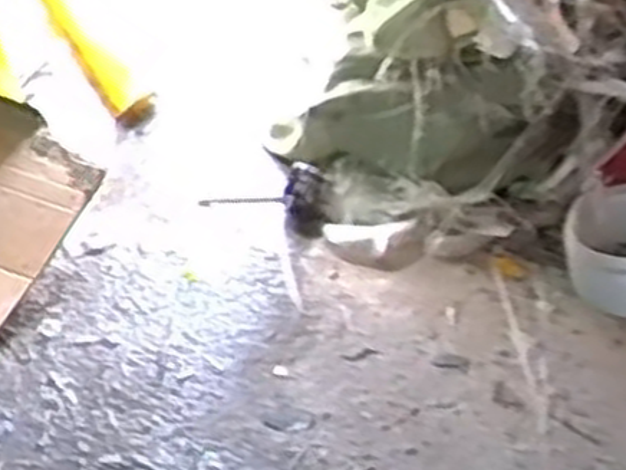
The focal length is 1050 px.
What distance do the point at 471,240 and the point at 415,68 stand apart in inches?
10.39

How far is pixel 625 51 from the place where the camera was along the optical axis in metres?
1.631

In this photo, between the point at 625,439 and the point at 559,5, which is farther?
the point at 559,5

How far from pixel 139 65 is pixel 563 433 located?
1112 mm

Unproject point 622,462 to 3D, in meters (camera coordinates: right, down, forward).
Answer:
(0.351, 0.259, 1.251)

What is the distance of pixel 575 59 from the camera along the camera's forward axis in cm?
155.7

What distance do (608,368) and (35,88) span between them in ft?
3.937

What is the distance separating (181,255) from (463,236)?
0.415 m

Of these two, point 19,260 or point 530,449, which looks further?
point 19,260

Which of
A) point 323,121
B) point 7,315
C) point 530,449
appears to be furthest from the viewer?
point 323,121

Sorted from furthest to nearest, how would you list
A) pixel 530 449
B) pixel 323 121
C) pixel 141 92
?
pixel 141 92 > pixel 323 121 > pixel 530 449

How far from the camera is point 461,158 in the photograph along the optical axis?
1.588 meters

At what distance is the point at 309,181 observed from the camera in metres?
1.631

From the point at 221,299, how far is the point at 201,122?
484 millimetres

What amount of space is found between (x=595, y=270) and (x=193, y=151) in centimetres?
69.9

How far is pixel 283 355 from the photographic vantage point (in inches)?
54.61

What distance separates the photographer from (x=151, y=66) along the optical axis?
199.8 cm

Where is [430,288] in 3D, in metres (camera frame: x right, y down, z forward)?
(0.162, 0.074, 1.495)

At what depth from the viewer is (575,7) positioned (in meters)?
1.587

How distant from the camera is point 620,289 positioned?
1.428 metres

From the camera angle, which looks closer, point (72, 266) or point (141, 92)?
point (72, 266)

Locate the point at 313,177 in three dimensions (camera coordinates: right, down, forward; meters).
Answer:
(0.000, -0.089, 1.631)

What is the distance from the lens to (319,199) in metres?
1.617
